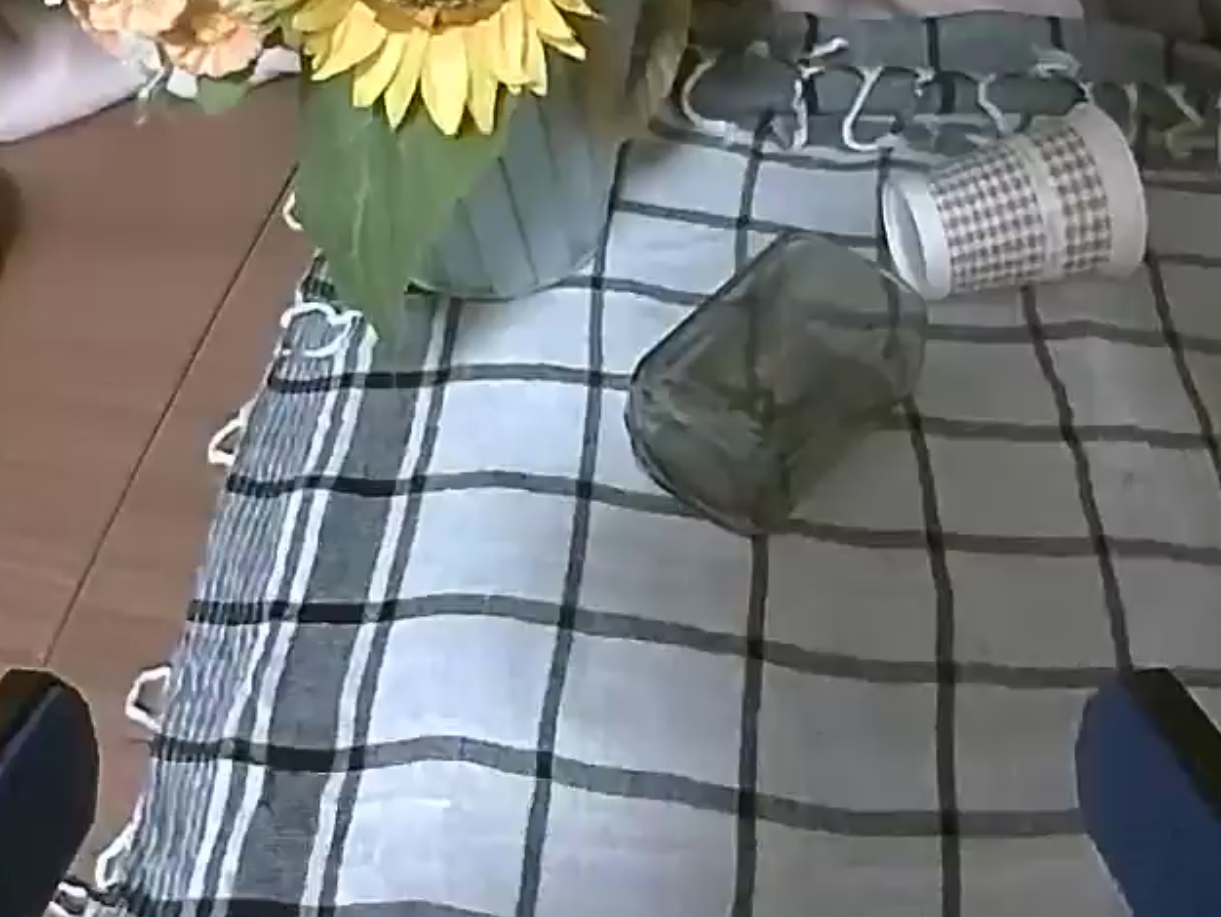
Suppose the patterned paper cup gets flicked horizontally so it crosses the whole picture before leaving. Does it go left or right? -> left
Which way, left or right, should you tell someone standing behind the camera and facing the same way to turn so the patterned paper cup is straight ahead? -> right
